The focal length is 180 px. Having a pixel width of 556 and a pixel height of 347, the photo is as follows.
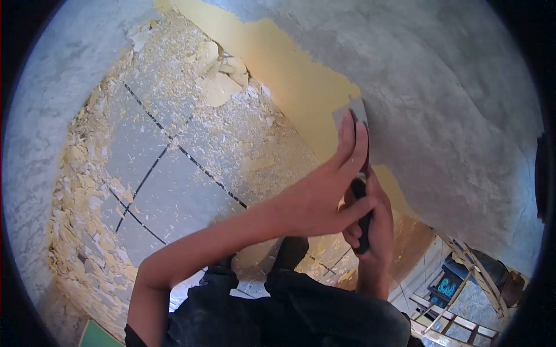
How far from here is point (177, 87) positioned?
0.383m

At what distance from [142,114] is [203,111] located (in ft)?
0.614

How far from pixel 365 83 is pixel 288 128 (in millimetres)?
322

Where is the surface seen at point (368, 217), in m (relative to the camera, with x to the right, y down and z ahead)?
(0.122, 0.052, 0.208)

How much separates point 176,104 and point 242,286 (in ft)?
2.088

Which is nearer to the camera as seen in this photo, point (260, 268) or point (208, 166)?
point (208, 166)

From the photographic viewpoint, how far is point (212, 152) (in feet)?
1.454

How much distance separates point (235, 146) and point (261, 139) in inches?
2.81

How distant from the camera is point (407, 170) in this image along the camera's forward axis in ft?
0.649

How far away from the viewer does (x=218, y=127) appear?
0.434 metres

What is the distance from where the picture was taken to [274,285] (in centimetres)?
49.6

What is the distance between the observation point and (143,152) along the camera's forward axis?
0.398 m

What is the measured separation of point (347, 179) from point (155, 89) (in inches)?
20.09

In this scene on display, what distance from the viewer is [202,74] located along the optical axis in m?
0.382

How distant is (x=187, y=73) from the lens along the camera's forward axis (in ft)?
1.240

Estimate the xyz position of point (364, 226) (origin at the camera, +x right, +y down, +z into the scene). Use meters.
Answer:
(0.117, 0.065, 0.208)

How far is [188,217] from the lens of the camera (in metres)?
0.461

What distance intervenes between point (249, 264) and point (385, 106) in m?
0.571

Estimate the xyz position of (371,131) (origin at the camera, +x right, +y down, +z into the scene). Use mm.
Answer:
(129, -62, 208)
